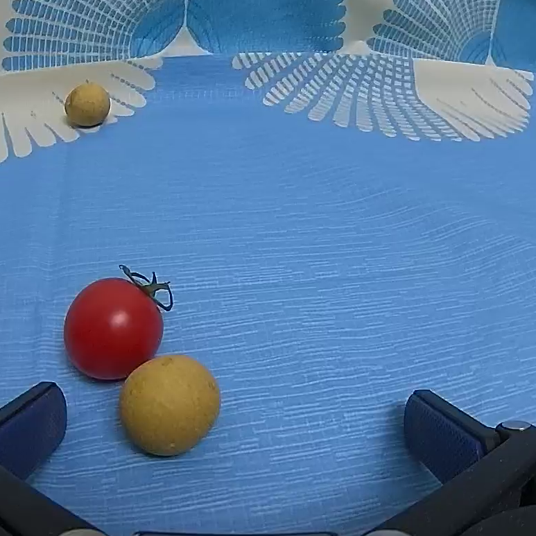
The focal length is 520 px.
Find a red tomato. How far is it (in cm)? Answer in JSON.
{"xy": [111, 324], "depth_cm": 15.0}
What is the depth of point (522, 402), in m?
0.152
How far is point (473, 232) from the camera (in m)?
0.226
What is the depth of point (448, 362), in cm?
16.6
